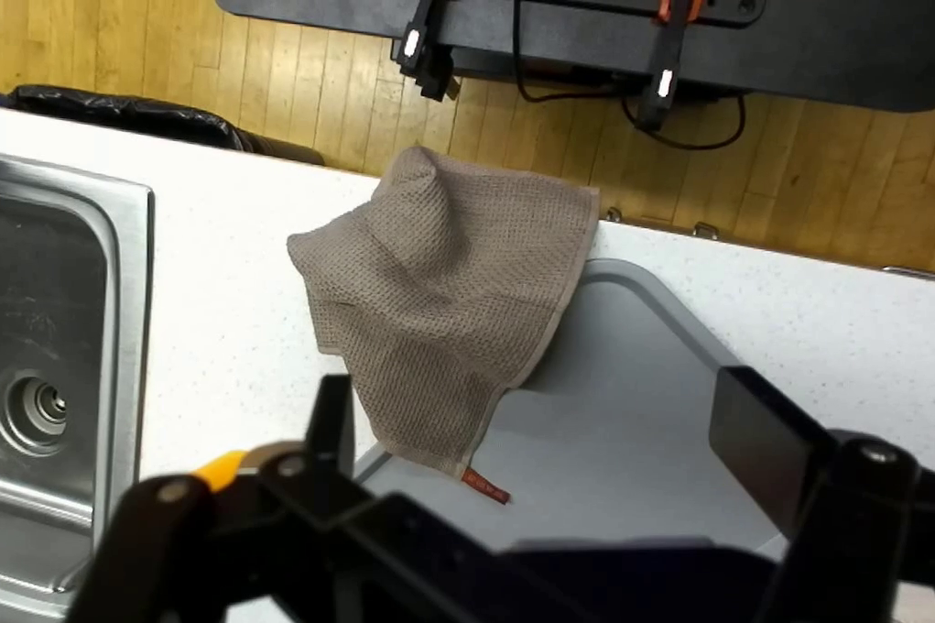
Operator: Looking at the brown waffle-weave towel, how wide is it?
Options: 216 mm | 127 mm
Robot: 216 mm
Operator: How far from the camera would you say the red tag at (x=472, y=477) is?
Options: 3634 mm | 592 mm | 1985 mm | 1084 mm
Robot: 592 mm
